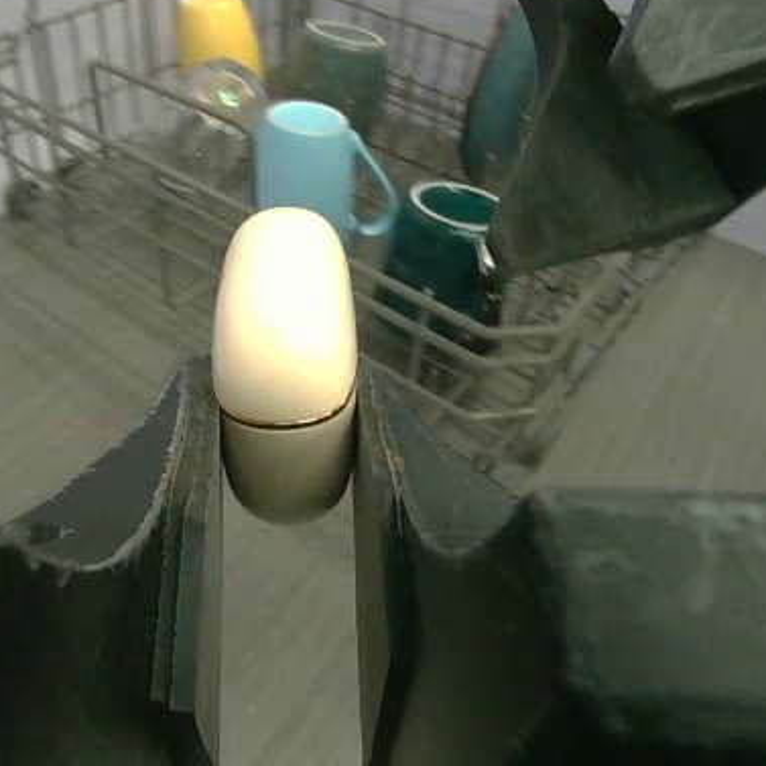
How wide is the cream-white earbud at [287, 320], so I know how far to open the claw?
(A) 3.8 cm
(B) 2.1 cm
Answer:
B
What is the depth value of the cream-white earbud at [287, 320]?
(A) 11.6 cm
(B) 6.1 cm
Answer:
A
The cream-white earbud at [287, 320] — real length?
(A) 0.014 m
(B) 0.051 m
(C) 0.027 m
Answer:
B
